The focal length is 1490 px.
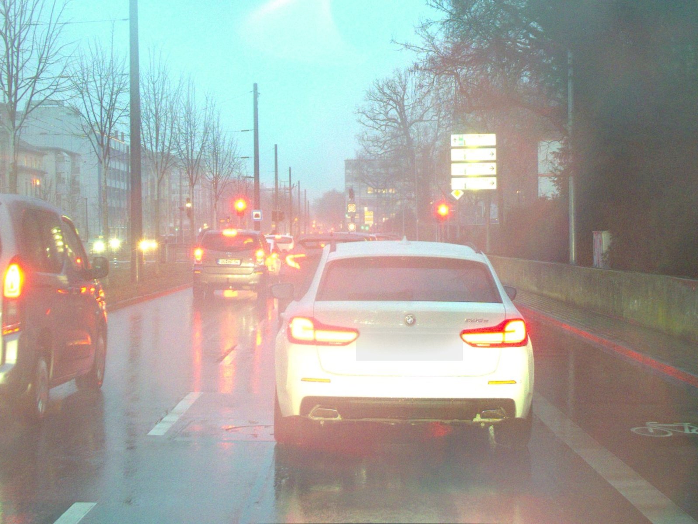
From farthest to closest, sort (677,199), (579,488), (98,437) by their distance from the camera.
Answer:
(677,199)
(98,437)
(579,488)

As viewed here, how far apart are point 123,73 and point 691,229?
1711 centimetres

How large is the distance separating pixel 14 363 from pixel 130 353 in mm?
810

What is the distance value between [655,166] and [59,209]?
64.8 feet

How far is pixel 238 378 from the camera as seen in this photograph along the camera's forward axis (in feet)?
32.2

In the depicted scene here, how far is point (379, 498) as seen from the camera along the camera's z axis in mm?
9714

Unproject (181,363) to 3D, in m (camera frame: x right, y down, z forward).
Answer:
(-1.17, 0.71, 10.46)

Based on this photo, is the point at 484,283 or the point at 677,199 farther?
the point at 677,199

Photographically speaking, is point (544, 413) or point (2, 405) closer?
point (544, 413)

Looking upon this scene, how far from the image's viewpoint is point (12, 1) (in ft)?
88.0

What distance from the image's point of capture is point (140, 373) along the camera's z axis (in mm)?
10527

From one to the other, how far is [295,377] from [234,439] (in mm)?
571

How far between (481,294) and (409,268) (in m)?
0.50

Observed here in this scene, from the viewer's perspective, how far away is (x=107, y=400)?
34.8 ft

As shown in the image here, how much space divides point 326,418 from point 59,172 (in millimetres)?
2613

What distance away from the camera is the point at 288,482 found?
384 inches

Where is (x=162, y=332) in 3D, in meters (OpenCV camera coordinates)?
(-1.32, 0.50, 10.60)

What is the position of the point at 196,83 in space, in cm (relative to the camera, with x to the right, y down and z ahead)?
(-482, -562, 4732)

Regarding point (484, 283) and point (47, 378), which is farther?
point (47, 378)

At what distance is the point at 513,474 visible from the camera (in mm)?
9673

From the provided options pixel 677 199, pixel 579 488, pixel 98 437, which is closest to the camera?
pixel 579 488

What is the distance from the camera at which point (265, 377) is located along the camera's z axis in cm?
985

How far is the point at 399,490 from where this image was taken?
974cm
